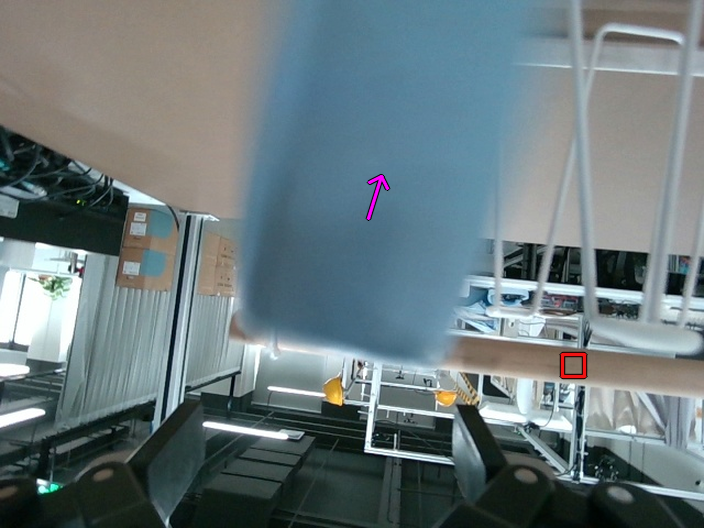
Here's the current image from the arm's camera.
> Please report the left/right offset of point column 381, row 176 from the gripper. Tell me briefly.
About 1.8 centimeters right.
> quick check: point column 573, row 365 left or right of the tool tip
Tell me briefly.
It's right for point column 573, row 365.
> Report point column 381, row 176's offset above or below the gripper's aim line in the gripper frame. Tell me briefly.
You need 9.3 centimeters up.
